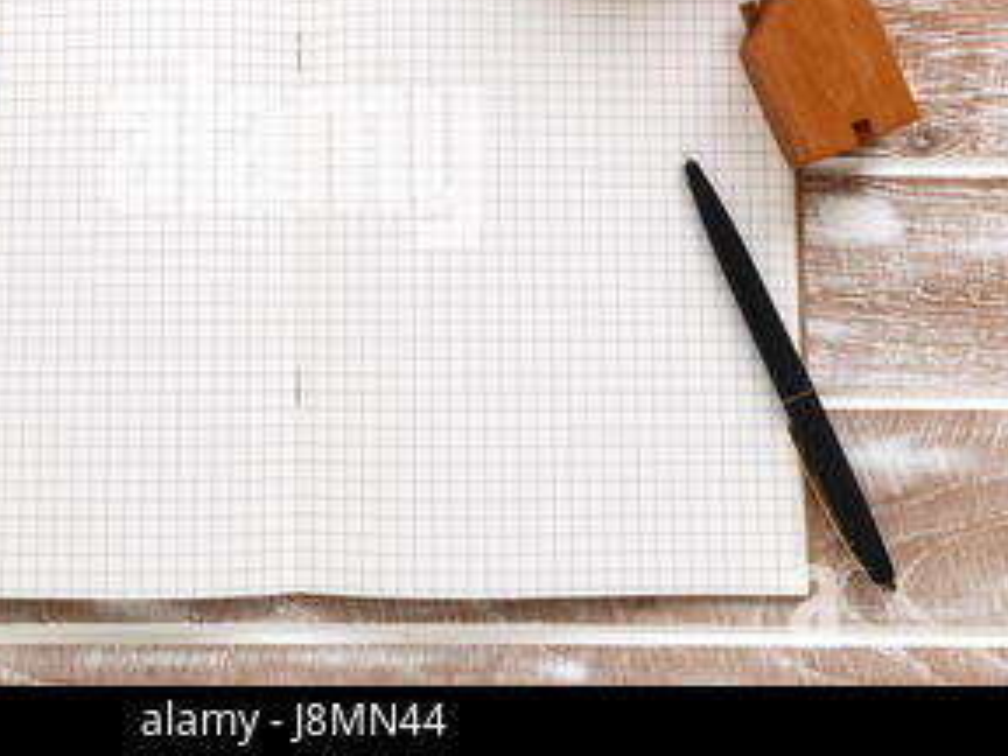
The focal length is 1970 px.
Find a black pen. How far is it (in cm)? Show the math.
Position in the image: (792, 390)
Endpoints: (691, 162), (883, 586)
Apparent size = sqrt((883 - 691)^2 + (586 - 162)^2) = 465 px
Real size ≈ 13.5 cm
Depth = focal length * real size / apparent size = 1970 * 13.5 / 465 = 57.2 cm
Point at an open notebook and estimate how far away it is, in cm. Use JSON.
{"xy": [309, 264], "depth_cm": 58.1}
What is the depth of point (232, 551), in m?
0.574
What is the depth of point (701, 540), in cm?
57.7
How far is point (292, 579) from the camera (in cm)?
57.5
